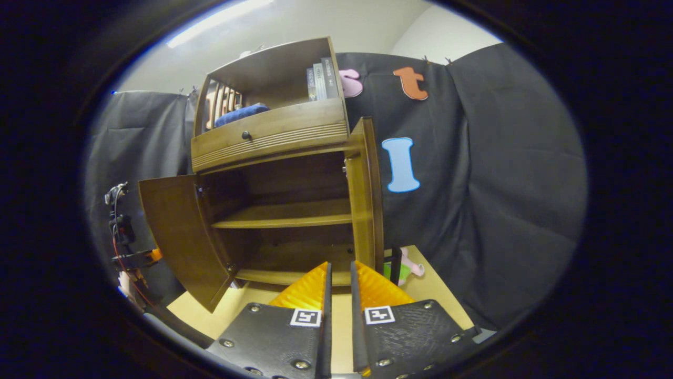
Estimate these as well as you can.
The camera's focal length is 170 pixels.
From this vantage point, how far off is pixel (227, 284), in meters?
0.502 m
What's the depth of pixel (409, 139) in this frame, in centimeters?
75.0 cm
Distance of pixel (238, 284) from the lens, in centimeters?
59.5 cm
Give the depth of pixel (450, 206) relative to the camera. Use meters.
0.829 m
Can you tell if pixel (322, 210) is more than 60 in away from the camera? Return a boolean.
false
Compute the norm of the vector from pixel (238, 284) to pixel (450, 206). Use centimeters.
123.2 cm
